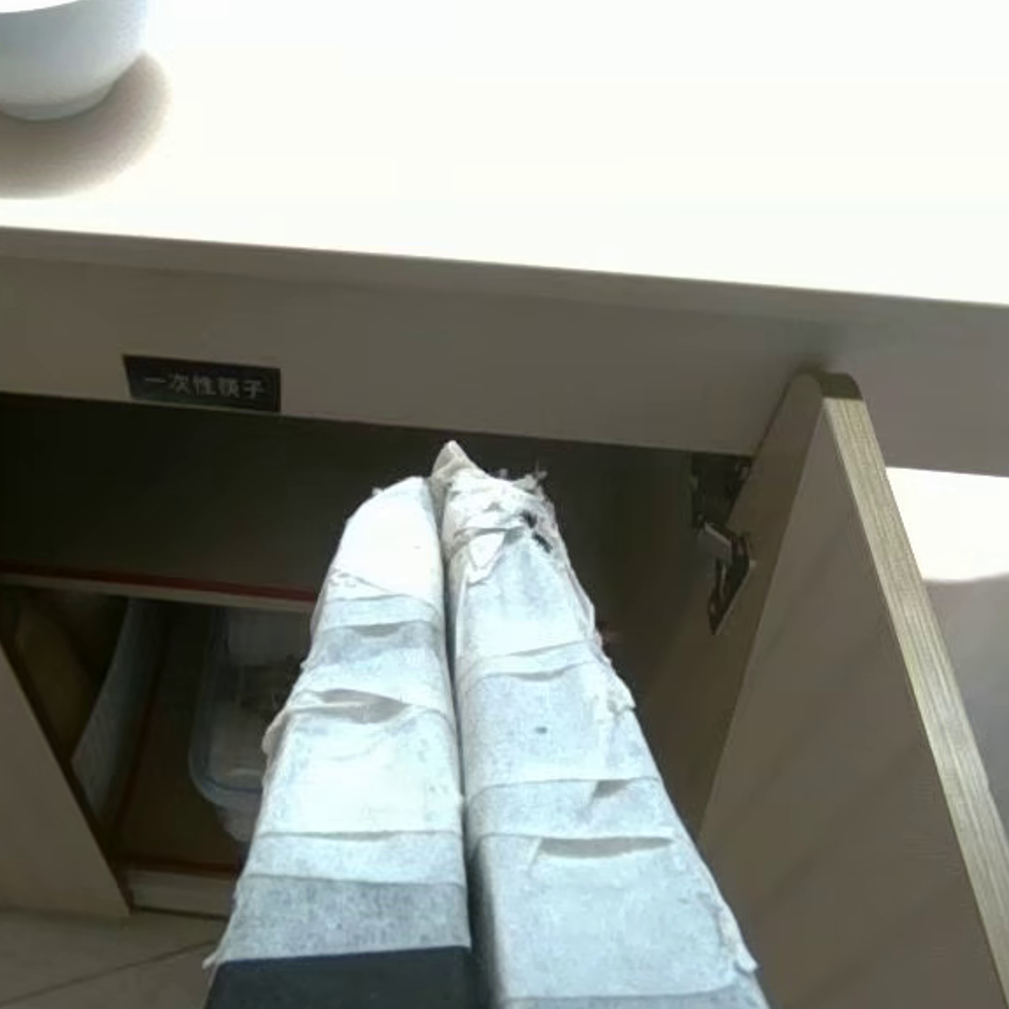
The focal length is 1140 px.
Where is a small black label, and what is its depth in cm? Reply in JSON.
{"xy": [190, 383], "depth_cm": 50.5}
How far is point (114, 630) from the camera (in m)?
1.082
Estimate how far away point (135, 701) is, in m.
1.161
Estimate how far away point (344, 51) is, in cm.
49.9
